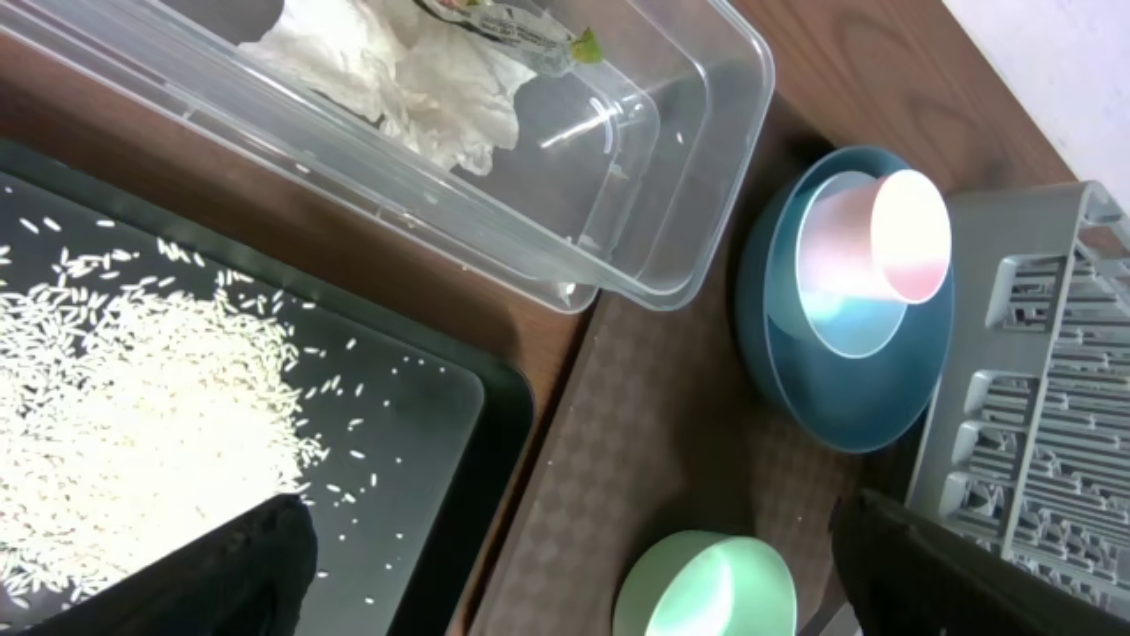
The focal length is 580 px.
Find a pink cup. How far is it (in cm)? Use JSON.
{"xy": [876, 244], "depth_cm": 31.1}
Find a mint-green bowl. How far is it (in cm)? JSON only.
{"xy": [708, 585], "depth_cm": 37.5}
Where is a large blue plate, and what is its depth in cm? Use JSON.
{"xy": [857, 400], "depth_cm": 41.3}
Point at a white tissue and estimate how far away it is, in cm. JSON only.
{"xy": [398, 64], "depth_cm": 23.8}
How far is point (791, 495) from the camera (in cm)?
41.7
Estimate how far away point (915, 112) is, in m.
0.481
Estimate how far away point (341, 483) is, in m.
0.267
